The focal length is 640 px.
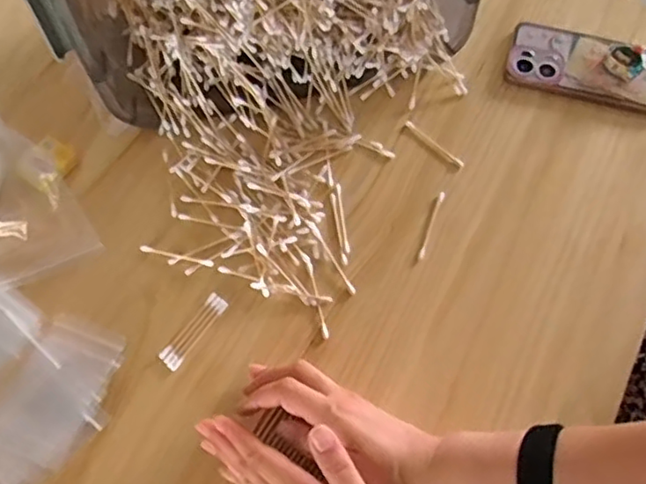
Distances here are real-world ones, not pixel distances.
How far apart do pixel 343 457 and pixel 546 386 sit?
0.694ft

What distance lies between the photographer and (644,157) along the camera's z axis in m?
0.636

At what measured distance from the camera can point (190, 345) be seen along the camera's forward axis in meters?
0.548

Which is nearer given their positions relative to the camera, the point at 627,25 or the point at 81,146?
the point at 81,146

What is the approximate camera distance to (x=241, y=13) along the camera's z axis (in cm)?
59.7

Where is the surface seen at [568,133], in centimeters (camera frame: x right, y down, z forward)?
(24.8, -11.0, 64.2)

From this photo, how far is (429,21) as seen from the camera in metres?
0.644

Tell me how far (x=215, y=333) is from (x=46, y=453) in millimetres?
163

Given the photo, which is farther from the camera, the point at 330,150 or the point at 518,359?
the point at 330,150

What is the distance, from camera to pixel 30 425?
517 millimetres

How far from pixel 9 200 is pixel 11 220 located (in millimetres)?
24

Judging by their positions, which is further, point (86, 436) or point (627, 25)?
point (627, 25)

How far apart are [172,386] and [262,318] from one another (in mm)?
95

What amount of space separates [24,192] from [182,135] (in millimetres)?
156

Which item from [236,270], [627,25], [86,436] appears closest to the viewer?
[86,436]

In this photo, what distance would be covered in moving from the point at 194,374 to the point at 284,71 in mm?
314

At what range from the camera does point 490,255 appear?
58.6 centimetres

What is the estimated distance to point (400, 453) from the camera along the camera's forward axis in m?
0.435

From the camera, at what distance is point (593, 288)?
57.9 cm

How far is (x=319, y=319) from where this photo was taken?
55.7 cm

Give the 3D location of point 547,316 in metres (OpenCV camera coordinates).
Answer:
(0.200, 0.066, 0.566)

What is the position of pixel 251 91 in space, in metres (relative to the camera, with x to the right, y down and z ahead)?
(-0.072, -0.150, 0.636)

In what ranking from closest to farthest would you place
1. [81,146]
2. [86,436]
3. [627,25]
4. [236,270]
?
[86,436], [236,270], [81,146], [627,25]
